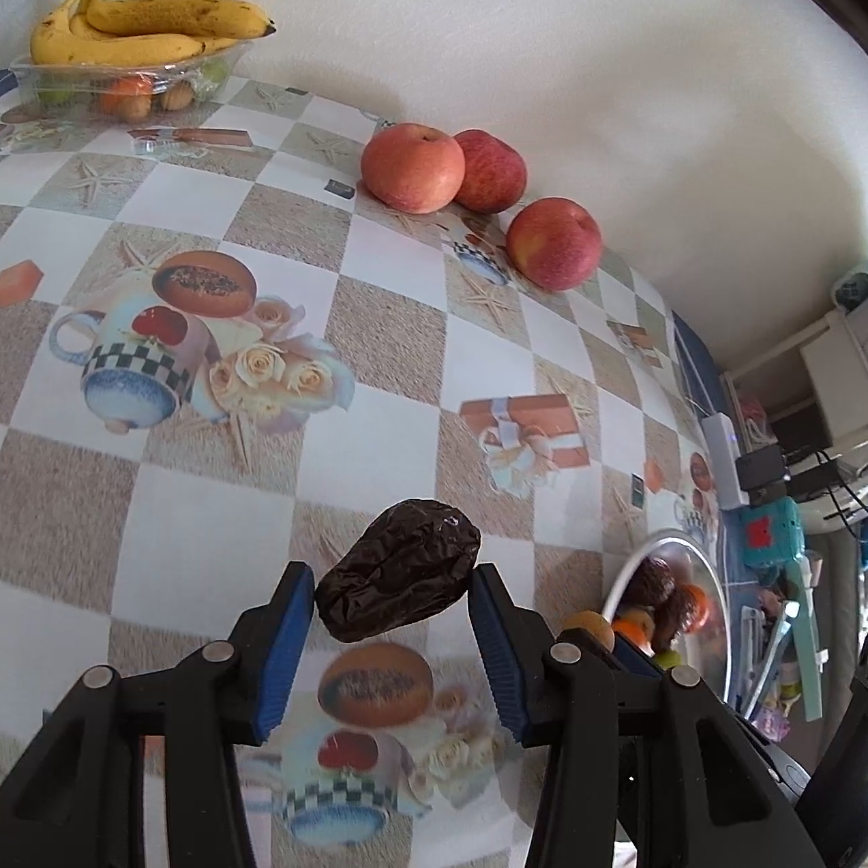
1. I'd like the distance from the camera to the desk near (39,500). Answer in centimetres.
12.1 centimetres
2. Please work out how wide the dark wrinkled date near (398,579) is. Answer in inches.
1.3 inches
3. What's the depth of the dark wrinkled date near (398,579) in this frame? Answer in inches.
4.6 inches
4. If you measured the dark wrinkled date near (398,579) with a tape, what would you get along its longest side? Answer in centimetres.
5.6 centimetres
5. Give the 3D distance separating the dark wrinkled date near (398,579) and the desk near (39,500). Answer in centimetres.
13.9 centimetres
